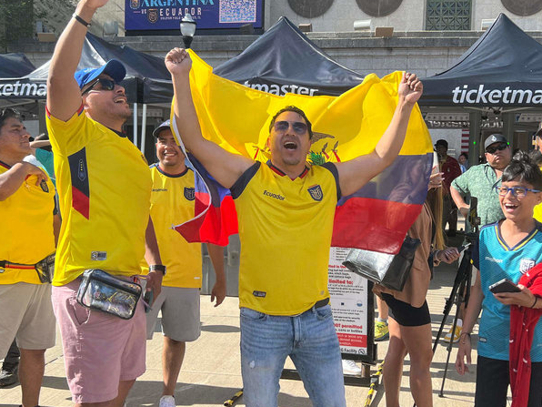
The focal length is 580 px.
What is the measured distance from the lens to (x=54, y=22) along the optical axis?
2244 centimetres

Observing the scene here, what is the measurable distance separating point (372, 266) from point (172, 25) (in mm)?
18033

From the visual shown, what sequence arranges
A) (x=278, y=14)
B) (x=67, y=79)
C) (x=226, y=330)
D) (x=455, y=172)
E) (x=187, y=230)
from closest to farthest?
(x=67, y=79), (x=187, y=230), (x=226, y=330), (x=455, y=172), (x=278, y=14)

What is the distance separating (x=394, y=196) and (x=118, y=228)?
69.3 inches

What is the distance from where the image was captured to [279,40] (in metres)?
8.42

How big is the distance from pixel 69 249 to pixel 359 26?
13.9 metres

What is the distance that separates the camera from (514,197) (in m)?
2.78

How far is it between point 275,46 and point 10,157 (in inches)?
203

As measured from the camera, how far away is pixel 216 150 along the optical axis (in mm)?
2981

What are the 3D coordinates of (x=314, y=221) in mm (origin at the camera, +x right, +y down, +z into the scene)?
(220, 92, 2922)

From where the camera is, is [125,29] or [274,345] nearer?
[274,345]

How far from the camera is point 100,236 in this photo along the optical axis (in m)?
2.87

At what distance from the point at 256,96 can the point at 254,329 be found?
160cm

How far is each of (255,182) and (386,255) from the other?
43.3 inches

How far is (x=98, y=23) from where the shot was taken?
2185cm

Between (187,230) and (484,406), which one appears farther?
(187,230)

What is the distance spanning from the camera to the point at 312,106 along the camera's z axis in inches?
156

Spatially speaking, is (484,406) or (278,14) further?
(278,14)

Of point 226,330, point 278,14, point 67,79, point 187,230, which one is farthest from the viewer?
point 278,14

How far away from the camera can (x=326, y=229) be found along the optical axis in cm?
297

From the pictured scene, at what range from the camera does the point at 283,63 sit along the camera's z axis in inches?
319

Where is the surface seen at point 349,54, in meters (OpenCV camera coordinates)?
(2.20, -4.15, 16.04)

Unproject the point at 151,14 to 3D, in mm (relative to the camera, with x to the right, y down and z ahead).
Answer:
(-4041, -6445, 20153)
